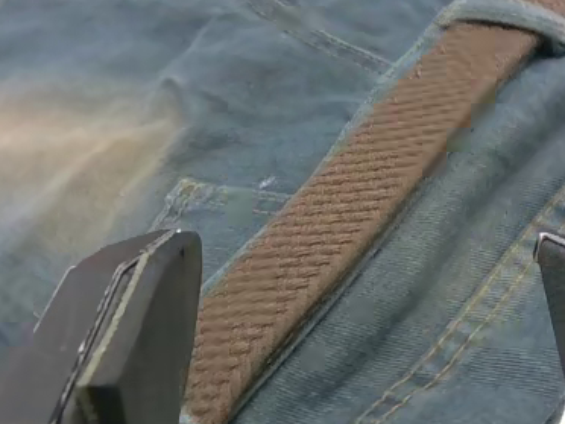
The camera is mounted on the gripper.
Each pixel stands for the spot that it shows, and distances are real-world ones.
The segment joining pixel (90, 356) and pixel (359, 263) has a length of 0.132m.
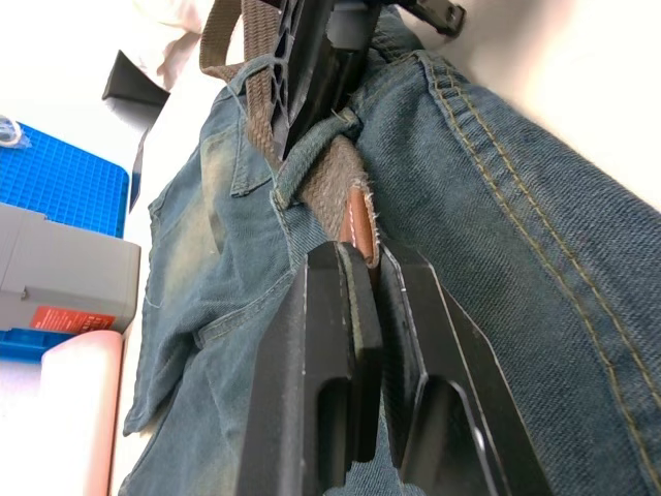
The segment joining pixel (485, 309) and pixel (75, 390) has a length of 0.452m.
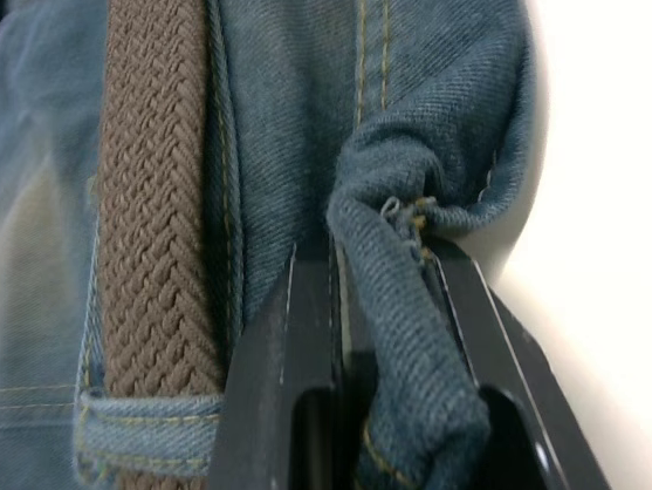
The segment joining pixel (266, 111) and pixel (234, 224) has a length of 0.024m.
